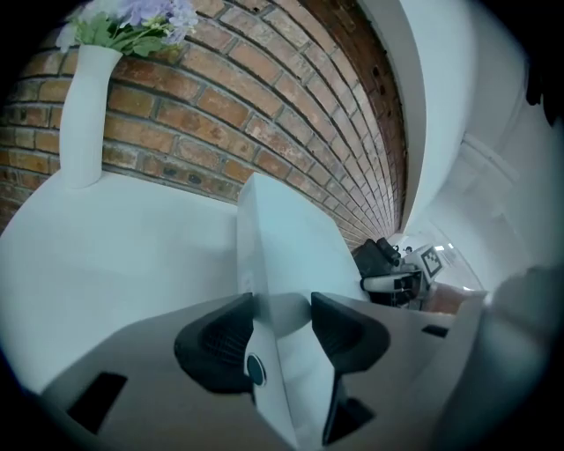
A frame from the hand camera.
the surface at (388, 218) depth: 1297 mm
additional distance the surface at (360, 177) beyond the surface at (318, 185): 79 mm
the surface at (320, 125) camera distance: 324 mm
viewer distance to the surface at (309, 322): 95 mm
the surface at (323, 161) distance from viewpoint: 422 mm
camera range to the surface at (334, 216): 706 mm
point-to-point distance the surface at (334, 216)–the surface at (388, 218): 1106 mm
